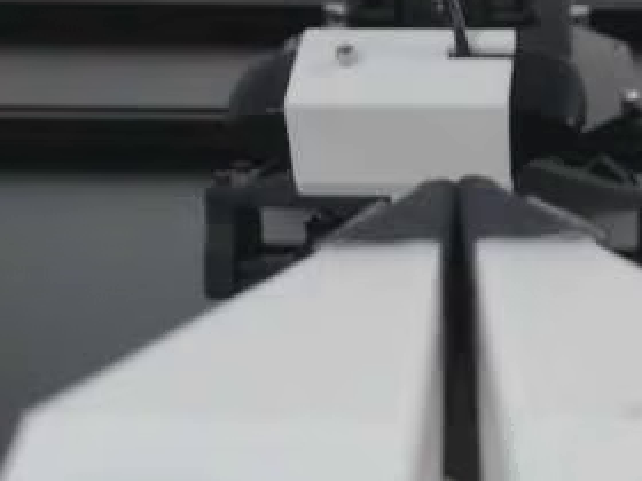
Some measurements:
By my estimate, the surface at (69,124) is 75.8cm from the camera.
The depth at the surface at (40,278) is 66.9cm.
Relative to the camera, the surface at (1,422) sits at a depth of 58.8cm.
The distance from the surface at (83,188) to the surface at (145,44) is 16.6cm.
As the crow flies, the surface at (290,24) to the surface at (69,124) is 17.5cm.
The surface at (290,24) appears at a camera distance of 87.6cm.
